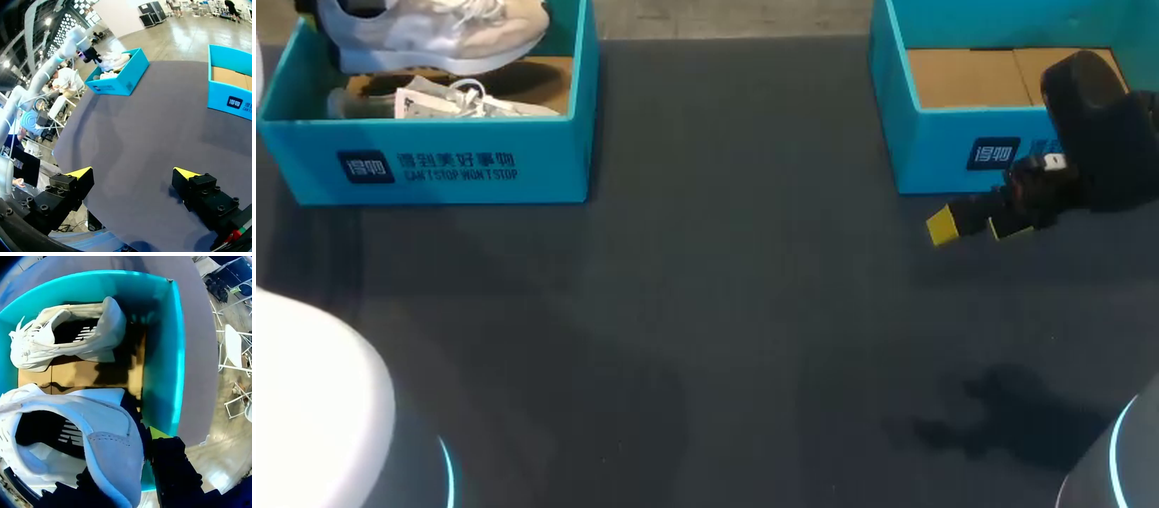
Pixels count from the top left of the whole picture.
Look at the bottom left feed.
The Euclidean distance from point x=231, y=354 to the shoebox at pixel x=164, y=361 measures 1.007 m.
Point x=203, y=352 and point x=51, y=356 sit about 0.341 m from each other.
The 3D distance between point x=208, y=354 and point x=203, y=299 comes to 0.219 m.
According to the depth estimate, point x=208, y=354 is 0.244 m from the camera.
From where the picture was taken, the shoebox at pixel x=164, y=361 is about 0.125 m away.
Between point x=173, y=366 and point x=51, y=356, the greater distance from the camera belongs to point x=51, y=356.
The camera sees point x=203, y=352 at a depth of 0.242 m.
